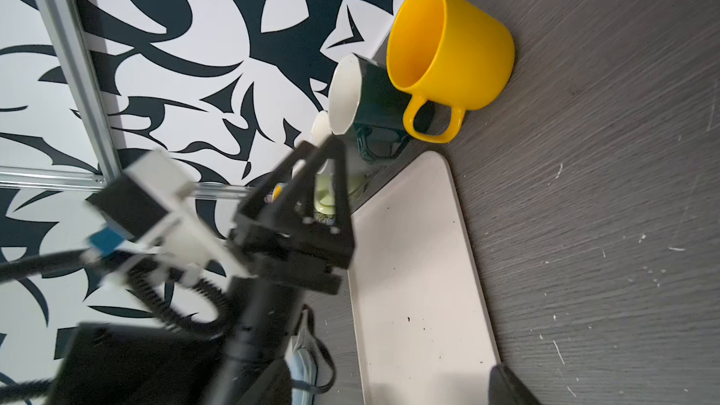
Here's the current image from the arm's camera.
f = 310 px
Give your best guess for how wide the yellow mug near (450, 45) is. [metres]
0.113 metres

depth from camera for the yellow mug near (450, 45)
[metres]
0.242 metres

